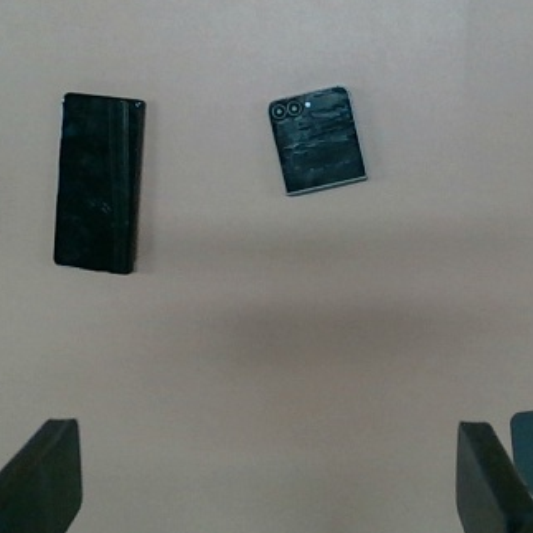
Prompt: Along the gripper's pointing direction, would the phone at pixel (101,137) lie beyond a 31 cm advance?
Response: yes

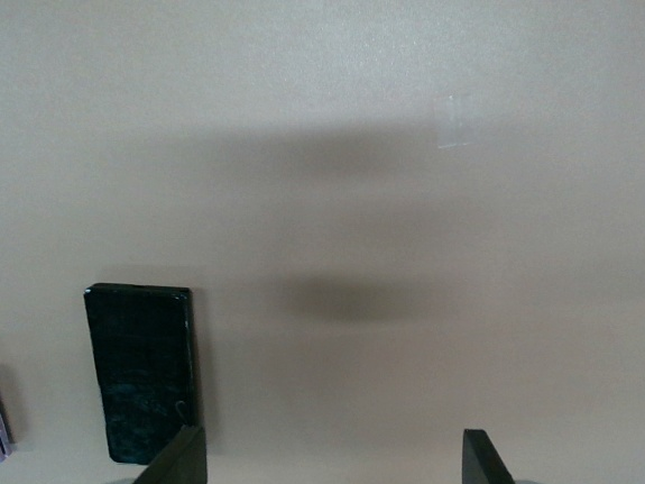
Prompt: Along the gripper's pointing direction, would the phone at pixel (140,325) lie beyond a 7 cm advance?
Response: yes

